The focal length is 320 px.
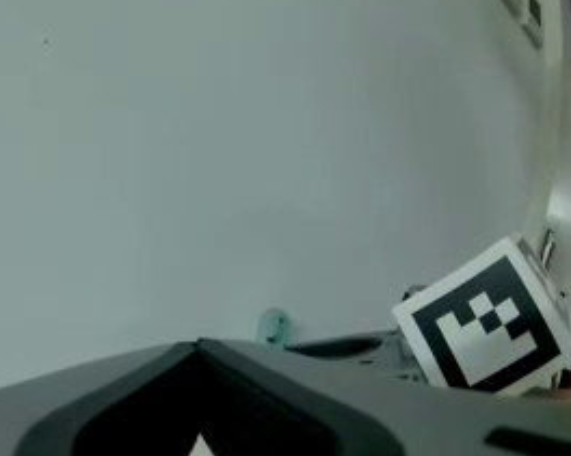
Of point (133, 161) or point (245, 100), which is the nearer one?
point (133, 161)

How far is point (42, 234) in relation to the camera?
151 mm

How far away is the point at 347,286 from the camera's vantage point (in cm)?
30.8

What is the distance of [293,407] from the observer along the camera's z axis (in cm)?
7.2

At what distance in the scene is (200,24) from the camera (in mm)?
173

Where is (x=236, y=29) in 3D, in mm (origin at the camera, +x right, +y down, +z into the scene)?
(-27, -130, 188)

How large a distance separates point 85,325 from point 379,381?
0.178 meters

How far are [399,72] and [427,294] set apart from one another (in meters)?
0.219

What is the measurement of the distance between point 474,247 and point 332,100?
1.100 ft

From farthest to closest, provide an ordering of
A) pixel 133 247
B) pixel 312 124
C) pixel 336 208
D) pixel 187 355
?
pixel 336 208 → pixel 312 124 → pixel 133 247 → pixel 187 355

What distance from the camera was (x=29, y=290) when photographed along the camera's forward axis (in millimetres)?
154

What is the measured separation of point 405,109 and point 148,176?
245 millimetres

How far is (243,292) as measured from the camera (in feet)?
0.794

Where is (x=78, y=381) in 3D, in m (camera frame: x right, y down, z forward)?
(-0.048, 0.040, 0.068)

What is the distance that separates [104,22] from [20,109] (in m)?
0.069

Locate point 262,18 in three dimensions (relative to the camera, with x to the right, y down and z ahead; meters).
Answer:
(-0.010, -0.142, 0.196)

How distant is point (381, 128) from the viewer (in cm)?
28.6

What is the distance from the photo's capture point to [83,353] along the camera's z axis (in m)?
0.182

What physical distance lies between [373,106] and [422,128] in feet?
0.263

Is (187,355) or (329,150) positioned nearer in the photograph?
(187,355)

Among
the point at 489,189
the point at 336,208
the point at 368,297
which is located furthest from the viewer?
the point at 489,189

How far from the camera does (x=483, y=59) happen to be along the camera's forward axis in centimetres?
38.1

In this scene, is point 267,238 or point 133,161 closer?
point 133,161
